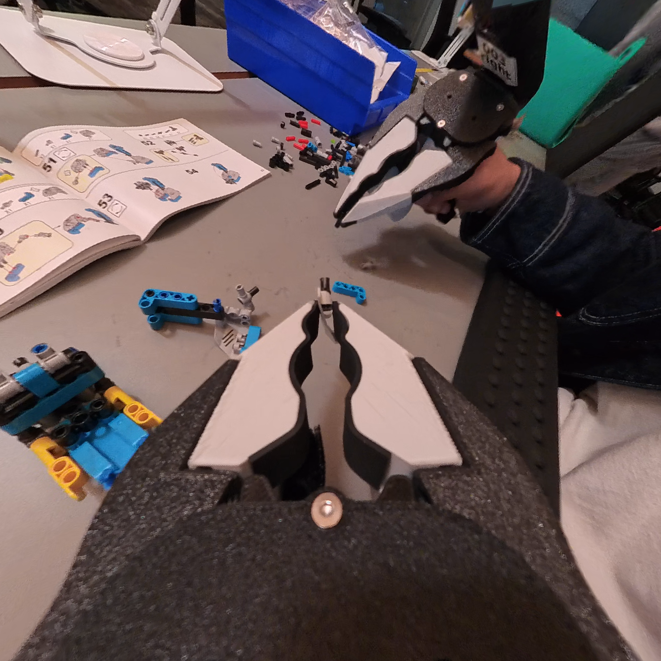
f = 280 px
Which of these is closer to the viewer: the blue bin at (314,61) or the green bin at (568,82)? The blue bin
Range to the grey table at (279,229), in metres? 0.286 m
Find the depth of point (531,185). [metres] 0.281 m
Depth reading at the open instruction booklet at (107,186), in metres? 0.223 m
